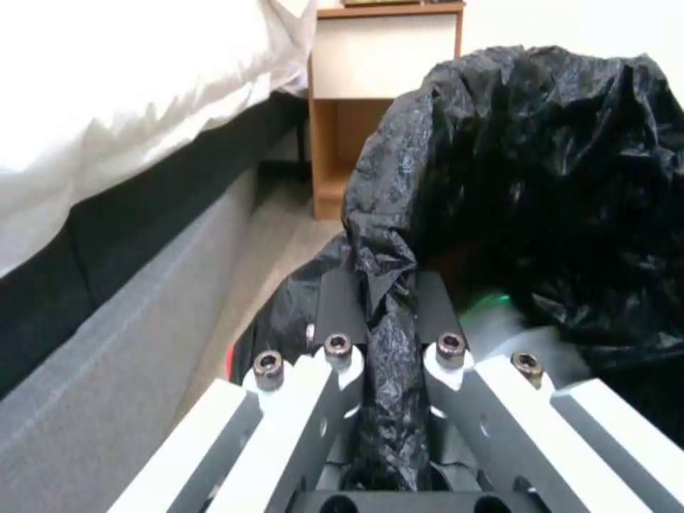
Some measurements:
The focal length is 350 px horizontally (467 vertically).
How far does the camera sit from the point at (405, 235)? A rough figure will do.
The depth at the point at (405, 235) is 4 in.
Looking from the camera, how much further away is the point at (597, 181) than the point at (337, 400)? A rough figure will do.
The point at (597, 181) is farther from the camera than the point at (337, 400) by 3 in.
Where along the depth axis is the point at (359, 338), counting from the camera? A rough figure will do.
The point at (359, 338) lies at roughly 4 in from the camera.
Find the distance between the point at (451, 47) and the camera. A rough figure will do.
The point at (451, 47) is at a depth of 33 in.
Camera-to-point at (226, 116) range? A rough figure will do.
Measured from the camera, the point at (226, 116) is 23 in away.
